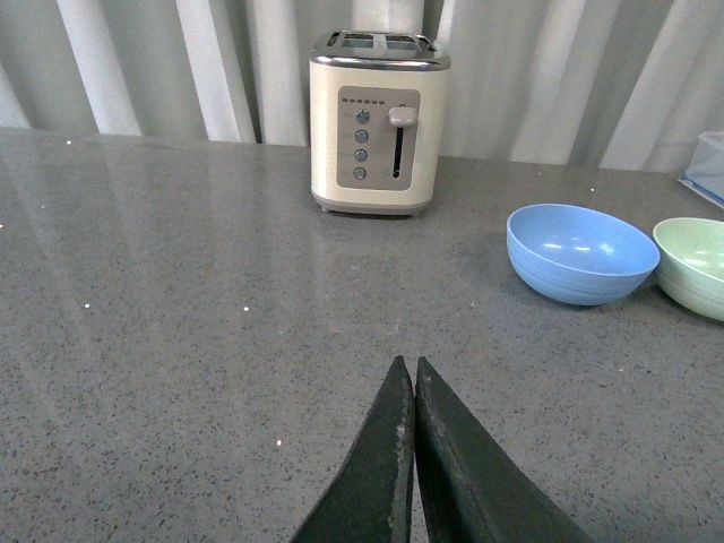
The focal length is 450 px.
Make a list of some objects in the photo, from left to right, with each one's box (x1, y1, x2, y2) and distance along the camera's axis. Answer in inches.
- white curtain: [0, 0, 724, 172], 27.2 in
- cream toaster: [310, 31, 450, 215], 18.0 in
- blue bowl: [507, 204, 661, 305], 18.2 in
- light green bowl: [653, 217, 724, 320], 15.1 in
- clear plastic container: [681, 131, 724, 207], 26.0 in

